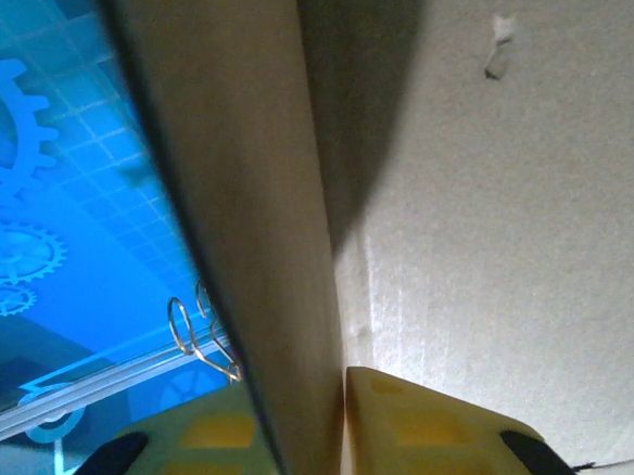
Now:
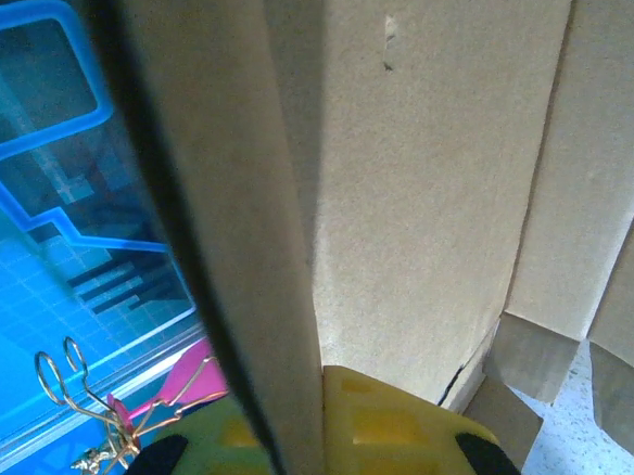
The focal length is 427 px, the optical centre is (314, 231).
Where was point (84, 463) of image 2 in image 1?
hidden
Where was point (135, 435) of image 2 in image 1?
hidden
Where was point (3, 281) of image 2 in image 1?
[147, 216]
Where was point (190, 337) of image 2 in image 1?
hidden
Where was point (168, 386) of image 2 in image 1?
hidden
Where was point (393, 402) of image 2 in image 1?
on the gripper
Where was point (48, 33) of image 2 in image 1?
out of view
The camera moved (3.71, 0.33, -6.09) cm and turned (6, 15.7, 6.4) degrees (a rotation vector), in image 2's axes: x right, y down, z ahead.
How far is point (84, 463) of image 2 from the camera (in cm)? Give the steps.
In image 1: hidden, so can't triangulate
Depth by eye ≈ 40.5 cm
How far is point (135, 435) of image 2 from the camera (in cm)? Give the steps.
In image 1: hidden, so can't triangulate
Depth by eye ≈ 41.1 cm
